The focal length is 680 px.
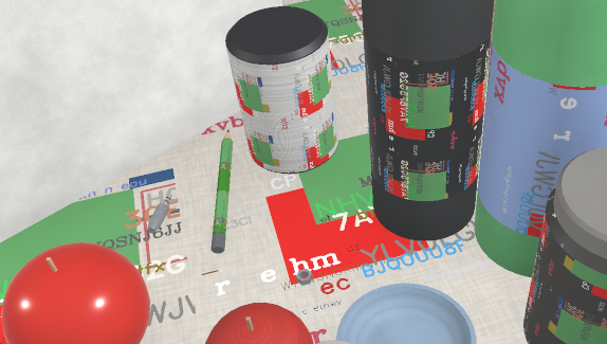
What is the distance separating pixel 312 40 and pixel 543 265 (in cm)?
22.5

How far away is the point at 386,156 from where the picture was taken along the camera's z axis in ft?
1.453

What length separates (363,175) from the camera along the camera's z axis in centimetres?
53.8

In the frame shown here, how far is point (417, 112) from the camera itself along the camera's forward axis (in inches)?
15.95

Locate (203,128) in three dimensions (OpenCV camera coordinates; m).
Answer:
(-0.086, -0.037, 0.601)

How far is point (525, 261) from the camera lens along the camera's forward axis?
0.438 m

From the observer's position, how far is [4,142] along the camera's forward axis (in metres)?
0.492

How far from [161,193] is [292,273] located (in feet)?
0.457

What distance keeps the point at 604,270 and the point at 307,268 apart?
21.4 centimetres

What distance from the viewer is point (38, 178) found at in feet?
1.712

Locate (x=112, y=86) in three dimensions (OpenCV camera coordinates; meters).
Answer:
(-0.141, -0.063, 0.525)

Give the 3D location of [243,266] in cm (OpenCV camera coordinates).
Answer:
(-4.2, 6.6, 48.2)

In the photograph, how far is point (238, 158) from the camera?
1.868 ft

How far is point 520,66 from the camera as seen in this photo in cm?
35.2

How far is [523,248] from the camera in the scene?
43.0cm

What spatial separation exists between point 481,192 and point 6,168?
332mm
